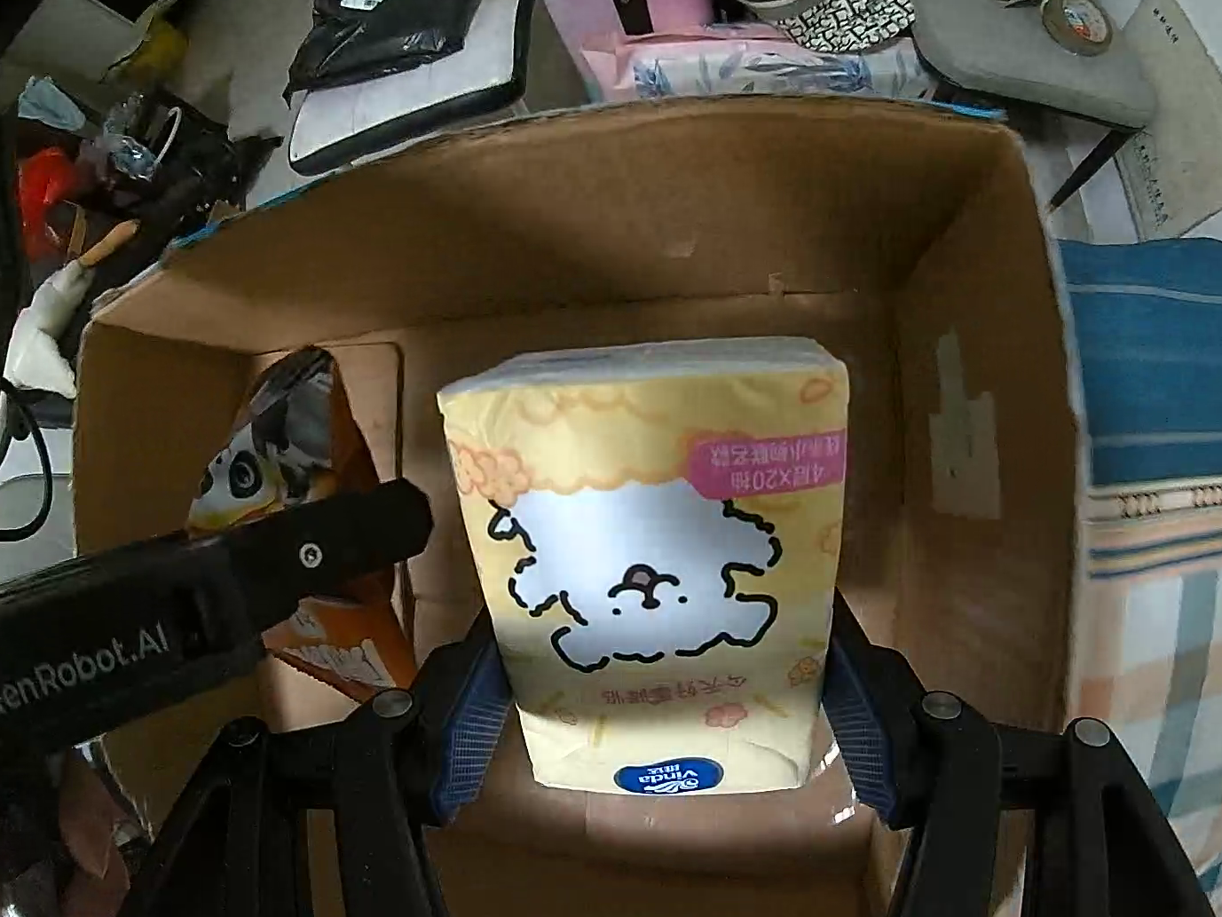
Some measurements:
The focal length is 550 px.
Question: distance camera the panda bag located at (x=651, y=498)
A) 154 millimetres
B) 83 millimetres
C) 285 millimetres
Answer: B

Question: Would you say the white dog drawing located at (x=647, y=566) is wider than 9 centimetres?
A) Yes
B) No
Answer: B

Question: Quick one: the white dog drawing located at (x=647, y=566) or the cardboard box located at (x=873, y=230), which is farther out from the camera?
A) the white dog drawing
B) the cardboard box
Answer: B

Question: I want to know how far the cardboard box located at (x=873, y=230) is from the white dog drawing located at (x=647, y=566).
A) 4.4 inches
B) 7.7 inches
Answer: A

